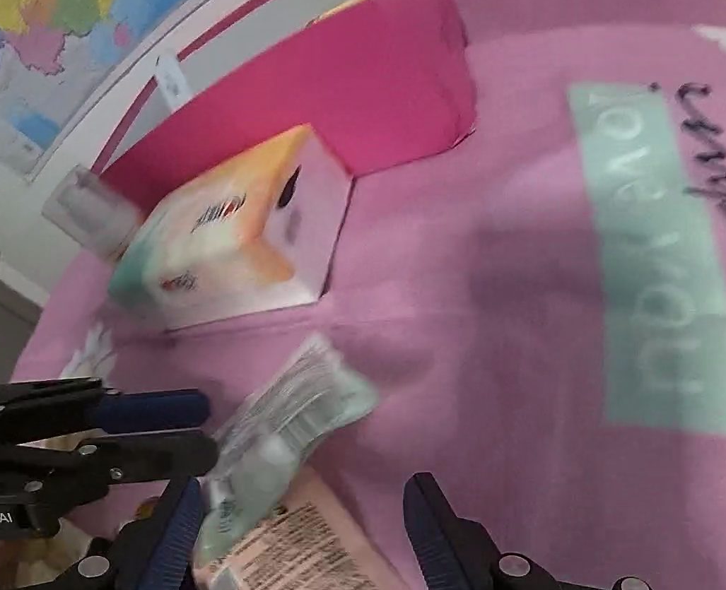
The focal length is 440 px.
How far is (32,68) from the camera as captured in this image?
42.6 centimetres

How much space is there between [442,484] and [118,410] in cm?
13.2

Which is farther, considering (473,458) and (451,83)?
(451,83)

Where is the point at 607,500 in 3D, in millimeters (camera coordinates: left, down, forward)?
(-70, 52, 96)

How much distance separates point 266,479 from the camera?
0.129 m

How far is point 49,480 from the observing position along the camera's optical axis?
10.1cm

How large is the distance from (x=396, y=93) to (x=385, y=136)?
0.029 m

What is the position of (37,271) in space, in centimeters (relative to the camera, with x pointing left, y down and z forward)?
(106.4, -12.3, 114.4)

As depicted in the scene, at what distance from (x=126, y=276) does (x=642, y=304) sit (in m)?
0.245

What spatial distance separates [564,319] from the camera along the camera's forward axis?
13.6 cm

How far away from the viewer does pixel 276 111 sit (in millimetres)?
209

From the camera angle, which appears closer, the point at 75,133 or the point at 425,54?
the point at 425,54

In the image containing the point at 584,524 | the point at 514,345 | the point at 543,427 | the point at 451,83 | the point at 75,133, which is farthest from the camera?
the point at 75,133

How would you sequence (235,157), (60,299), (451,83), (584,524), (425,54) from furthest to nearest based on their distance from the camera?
(60,299)
(235,157)
(451,83)
(425,54)
(584,524)

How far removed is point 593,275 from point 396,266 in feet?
0.276

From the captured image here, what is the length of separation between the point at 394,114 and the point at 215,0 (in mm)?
291

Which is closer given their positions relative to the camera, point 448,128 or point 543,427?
point 543,427

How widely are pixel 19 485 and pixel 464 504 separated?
0.141 metres

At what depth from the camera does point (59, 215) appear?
231 millimetres

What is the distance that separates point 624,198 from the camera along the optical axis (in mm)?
144

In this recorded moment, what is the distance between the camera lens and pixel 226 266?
0.186 metres

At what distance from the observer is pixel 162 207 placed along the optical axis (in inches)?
9.53

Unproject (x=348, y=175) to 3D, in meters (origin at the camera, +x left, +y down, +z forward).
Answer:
(0.007, -0.069, 0.243)
